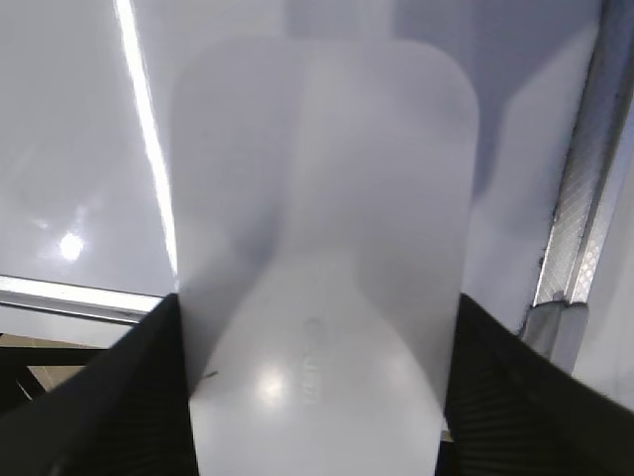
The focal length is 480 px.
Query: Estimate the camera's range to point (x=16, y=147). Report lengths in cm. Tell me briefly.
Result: Measured from the camera, point (x=16, y=147) is 21.5 centimetres away.
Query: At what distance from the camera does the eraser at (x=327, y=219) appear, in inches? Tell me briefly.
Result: Measured from the camera, the eraser at (x=327, y=219) is 3.8 inches away.
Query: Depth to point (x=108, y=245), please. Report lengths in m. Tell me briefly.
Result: From where the picture was taken, point (x=108, y=245) is about 0.230 metres away.
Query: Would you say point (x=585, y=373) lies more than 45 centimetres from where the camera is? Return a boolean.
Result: false
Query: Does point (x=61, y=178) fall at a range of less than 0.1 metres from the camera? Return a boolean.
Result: false
